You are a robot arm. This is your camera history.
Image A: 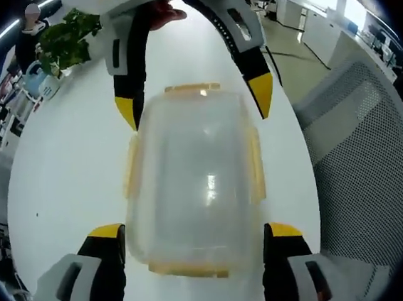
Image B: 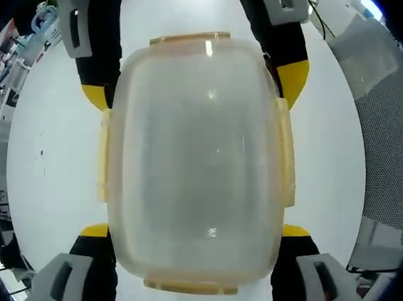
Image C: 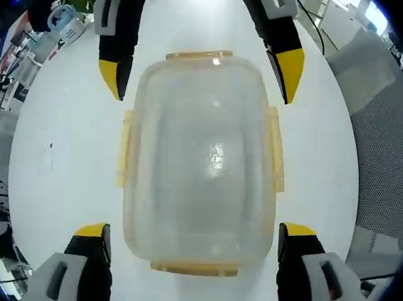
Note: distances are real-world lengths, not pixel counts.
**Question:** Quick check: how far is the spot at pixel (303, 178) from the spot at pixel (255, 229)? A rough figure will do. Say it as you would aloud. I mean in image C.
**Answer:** eighty-three millimetres

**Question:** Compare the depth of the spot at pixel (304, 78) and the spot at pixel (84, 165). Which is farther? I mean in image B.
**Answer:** the spot at pixel (84, 165)

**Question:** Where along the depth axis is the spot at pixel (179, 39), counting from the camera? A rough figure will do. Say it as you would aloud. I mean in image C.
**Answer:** two hundred twenty-three millimetres

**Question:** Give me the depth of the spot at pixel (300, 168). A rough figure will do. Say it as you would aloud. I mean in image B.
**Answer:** one hundred thirty-four millimetres

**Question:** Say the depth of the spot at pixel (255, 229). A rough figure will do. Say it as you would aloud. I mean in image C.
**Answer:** one hundred forty-two millimetres

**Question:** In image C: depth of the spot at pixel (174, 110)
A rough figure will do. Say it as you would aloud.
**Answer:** one hundred eighty-five millimetres

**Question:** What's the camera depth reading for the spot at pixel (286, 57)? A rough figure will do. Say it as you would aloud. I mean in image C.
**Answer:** seventy-one millimetres

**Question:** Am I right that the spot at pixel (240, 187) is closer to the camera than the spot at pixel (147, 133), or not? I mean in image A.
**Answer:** yes

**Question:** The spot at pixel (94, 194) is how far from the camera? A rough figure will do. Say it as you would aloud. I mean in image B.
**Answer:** one hundred fifty-two millimetres

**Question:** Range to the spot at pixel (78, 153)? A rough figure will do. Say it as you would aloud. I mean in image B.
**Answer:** one hundred sixty-four millimetres

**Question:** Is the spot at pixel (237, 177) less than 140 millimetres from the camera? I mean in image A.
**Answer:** no

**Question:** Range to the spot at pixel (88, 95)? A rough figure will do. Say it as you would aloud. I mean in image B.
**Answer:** eighty millimetres

